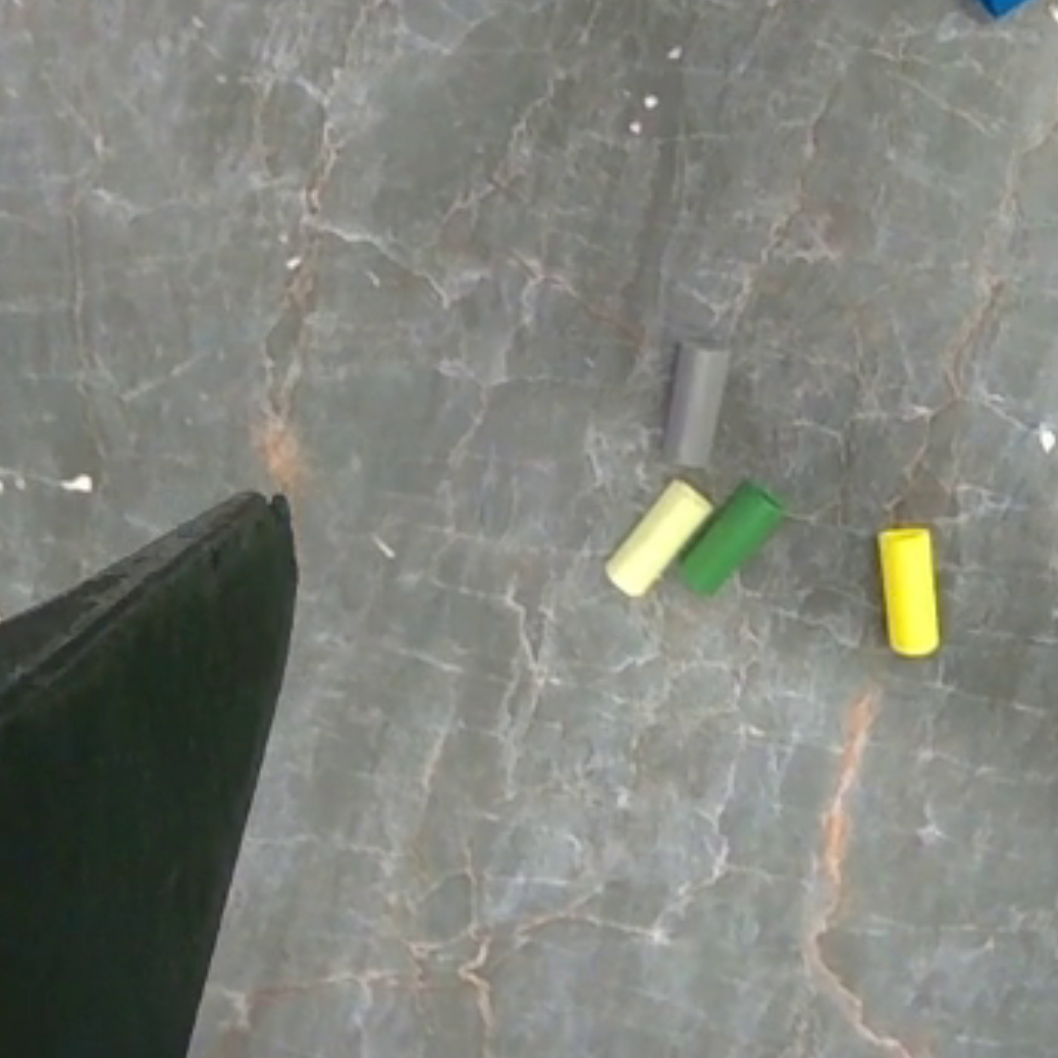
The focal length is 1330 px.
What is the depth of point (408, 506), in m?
0.349
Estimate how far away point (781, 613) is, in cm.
34.5
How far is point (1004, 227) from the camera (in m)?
0.332
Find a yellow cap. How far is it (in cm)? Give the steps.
Location: (909, 542)
Edge pixels: (904, 526), (915, 654)
Size in pixels = √((915 − 904)² + (654 − 526)²) = 128 px
True size ≈ 3.2 cm
Distance = focal length × true size ÷ size in pixels = 1330 × 3.2 ÷ 128 = 33.2 cm
